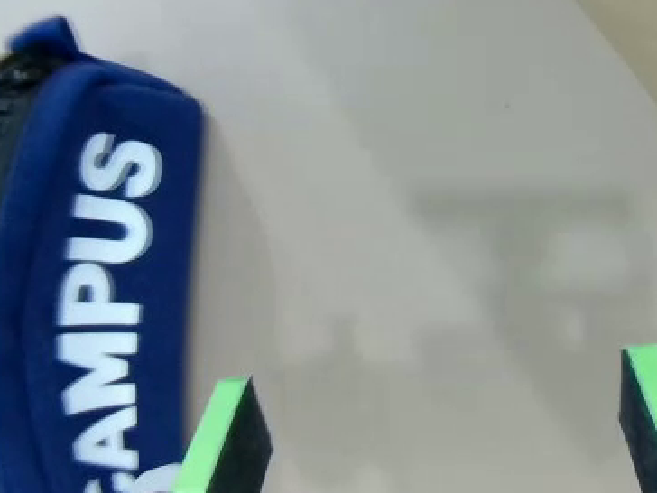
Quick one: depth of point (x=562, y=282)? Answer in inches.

around 9.0 in

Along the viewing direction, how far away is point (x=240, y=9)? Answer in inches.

around 10.6 in

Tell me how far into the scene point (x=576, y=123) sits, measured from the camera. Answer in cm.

around 22.7 cm

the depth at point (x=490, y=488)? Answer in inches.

around 9.2 in

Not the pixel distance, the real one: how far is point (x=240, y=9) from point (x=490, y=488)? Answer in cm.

around 22.0 cm

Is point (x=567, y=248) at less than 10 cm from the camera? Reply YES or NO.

NO

